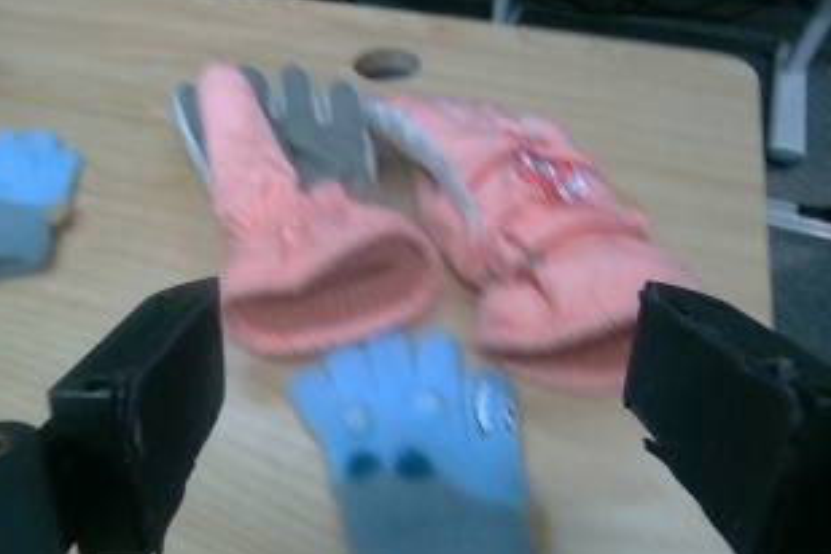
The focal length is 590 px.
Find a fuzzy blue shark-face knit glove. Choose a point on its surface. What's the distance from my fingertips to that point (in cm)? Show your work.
Where the fingertips would meet: at (413, 334), depth ≈ 11.2 cm
Fuzzy blue shark-face knit glove: at (410, 418), depth ≈ 22.9 cm
Forward = object depth - fingertip depth = 22.9 - 11.2 = 11.7 cm
Right of the fingertips ≈ 0.8 cm
Down from the fingertips ≈ 4.1 cm
Total distance = √(forward² + right² + down²) = √(11.7² + 0.8² + 4.1²) = 12.4 cm
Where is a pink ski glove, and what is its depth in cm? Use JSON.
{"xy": [541, 240], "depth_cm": 23.8}
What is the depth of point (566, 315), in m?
0.216
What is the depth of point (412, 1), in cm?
184.3
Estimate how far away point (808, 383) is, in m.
0.066
